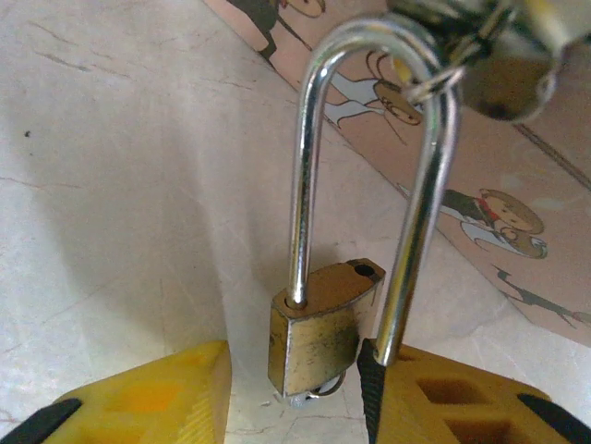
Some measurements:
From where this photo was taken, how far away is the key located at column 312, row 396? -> I'd say 9.2 cm.
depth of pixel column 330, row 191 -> Close to 9.8 cm.
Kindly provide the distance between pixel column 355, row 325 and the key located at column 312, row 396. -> About 2.4 cm apart.
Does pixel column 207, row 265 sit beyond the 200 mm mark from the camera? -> no
